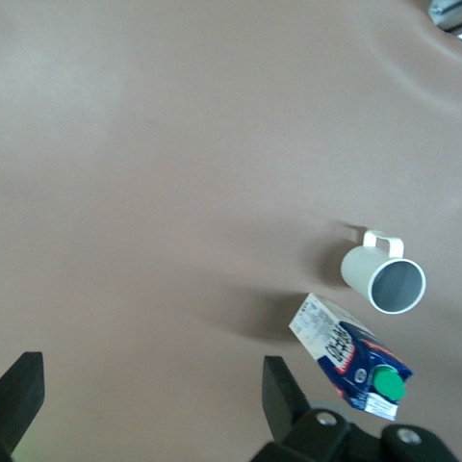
<question>Is it false that the cup at column 389, row 279 is bigger than the green cap at column 389, row 384 in real life?</question>
<answer>no</answer>
<question>If a sorter got both items wrong, which would it have put in the 'small' bin: the cup at column 389, row 279 or the green cap at column 389, row 384?</question>
<answer>the cup</answer>
<question>Which side edge of the image is the cup at column 389, row 279 close to, left or right?</question>
<answer>right</answer>
